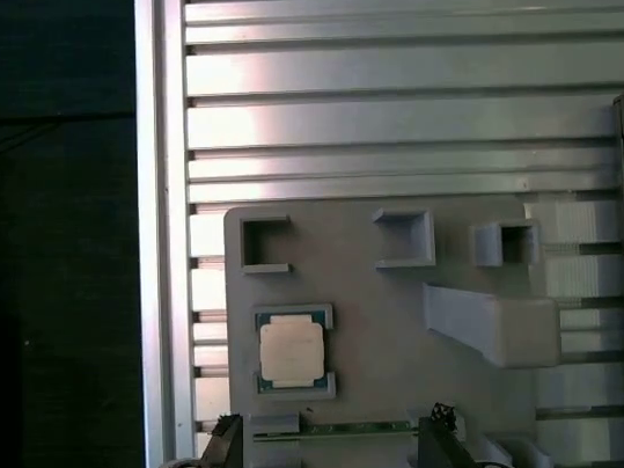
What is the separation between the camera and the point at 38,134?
1.136 metres

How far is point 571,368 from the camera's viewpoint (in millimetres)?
333

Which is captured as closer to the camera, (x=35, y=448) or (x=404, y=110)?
(x=404, y=110)

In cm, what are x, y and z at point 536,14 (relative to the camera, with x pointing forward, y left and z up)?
(34.8, -16.8, 16.4)

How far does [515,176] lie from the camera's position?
34.2 cm

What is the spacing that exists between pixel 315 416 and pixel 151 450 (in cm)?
12.3

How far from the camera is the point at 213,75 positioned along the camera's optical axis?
34.6cm

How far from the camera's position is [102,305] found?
1.155m

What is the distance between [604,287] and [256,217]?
0.851 ft

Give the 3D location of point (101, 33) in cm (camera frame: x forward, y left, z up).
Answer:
(120.9, 55.6, 53.0)

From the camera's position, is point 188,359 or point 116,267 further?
point 116,267

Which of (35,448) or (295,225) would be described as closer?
(295,225)

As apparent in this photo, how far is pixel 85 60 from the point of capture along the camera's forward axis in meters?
1.204

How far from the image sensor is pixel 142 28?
0.346 m

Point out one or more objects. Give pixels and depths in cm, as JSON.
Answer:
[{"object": "memory stick", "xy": [339, 428], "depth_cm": 31.1}, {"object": "fixture", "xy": [397, 349], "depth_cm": 32.7}, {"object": "cpu", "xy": [290, 351], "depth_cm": 31.0}]

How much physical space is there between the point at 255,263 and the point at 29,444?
117.7cm

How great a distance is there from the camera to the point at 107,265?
1.164 metres
